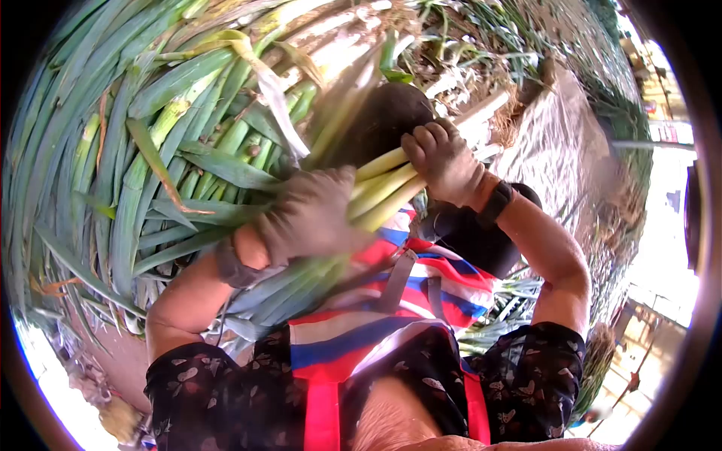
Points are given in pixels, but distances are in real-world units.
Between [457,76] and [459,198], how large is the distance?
0.685 meters

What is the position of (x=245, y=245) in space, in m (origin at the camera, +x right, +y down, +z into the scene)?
(-0.105, 0.026, 0.212)

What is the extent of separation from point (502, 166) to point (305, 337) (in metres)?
0.963

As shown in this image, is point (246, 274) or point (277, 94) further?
point (277, 94)

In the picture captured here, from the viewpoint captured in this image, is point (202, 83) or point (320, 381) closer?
point (320, 381)

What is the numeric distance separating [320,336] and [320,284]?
0.093 metres

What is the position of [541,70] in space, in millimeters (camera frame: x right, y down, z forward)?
(1023, -802, 707)

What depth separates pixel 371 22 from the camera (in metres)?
0.280

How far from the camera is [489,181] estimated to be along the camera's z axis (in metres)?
0.278

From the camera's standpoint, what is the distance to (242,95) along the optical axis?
0.252 m

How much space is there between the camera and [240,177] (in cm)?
26.7

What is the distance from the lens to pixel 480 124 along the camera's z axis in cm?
32.7

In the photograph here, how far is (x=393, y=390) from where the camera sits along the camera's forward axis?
0.528ft

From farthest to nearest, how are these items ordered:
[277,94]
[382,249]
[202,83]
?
[382,249] → [277,94] → [202,83]

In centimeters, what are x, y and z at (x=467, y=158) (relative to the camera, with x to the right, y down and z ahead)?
(15.8, -8.3, 27.7)

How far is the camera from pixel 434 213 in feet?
2.594

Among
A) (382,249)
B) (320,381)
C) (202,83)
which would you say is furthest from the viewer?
(382,249)

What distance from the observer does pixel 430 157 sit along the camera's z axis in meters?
0.282

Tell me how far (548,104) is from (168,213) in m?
1.479

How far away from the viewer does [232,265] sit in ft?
0.645

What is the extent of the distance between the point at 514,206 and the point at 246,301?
41.2 cm

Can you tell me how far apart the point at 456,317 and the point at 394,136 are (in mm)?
328
